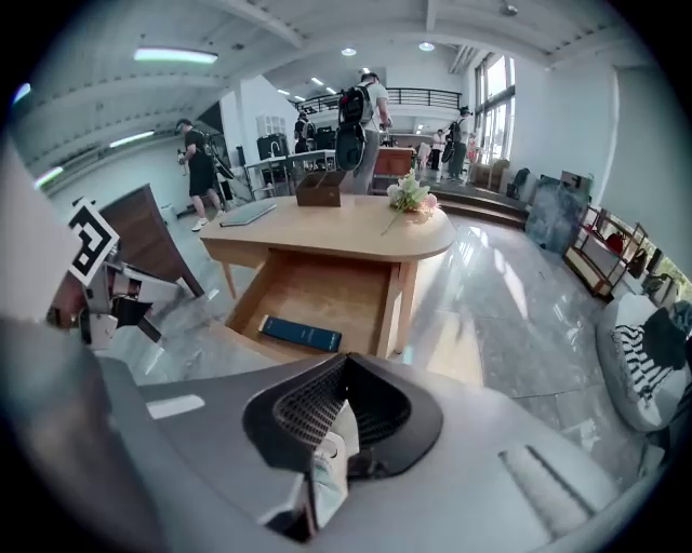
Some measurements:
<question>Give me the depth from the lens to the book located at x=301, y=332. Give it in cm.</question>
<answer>Approx. 31.8 cm.</answer>
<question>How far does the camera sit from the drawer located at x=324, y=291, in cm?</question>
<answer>Approx. 40.0 cm.</answer>
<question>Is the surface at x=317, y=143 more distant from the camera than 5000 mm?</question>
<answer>No.</answer>
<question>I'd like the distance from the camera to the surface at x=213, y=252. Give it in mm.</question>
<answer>Approx. 548 mm.</answer>
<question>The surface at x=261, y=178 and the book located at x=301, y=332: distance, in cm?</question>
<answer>Approx. 373.8 cm.</answer>
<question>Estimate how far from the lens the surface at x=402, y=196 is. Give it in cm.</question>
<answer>Approx. 48.3 cm.</answer>
